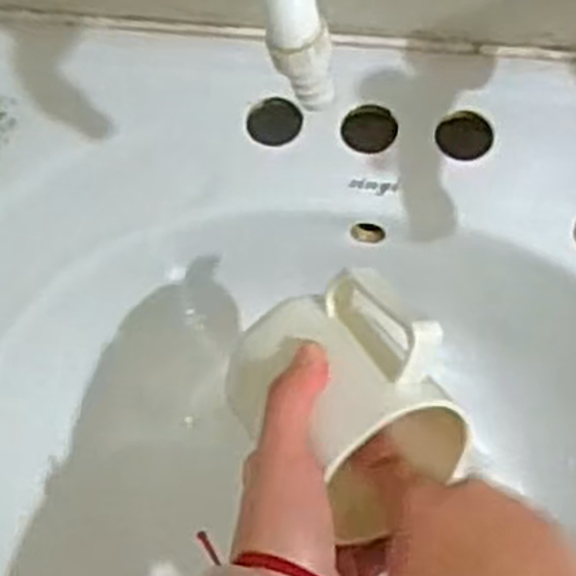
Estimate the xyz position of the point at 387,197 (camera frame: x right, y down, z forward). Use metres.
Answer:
(0.056, -0.050, 0.560)

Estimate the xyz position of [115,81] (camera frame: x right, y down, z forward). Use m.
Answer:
(-0.099, -0.118, 0.588)

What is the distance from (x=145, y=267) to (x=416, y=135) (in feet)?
0.563

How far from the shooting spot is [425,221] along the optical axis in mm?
558

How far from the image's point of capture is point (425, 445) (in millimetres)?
461

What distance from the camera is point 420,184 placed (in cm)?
55.9

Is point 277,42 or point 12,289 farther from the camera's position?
point 12,289

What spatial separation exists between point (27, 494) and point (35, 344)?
0.277 ft

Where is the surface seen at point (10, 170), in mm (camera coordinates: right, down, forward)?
(-159, -66, 583)

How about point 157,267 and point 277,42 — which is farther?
point 157,267

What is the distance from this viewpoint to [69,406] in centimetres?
58.3

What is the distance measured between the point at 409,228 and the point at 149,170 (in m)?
0.151

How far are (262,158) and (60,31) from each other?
0.471ft

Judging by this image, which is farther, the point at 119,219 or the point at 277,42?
the point at 119,219

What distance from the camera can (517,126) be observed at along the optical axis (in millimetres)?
566

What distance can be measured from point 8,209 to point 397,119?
227mm

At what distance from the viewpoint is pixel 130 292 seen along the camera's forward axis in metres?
0.590

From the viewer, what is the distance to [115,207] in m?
0.575

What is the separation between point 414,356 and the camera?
0.415m

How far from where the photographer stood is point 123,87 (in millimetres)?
587

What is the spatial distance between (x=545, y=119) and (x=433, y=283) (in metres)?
0.134
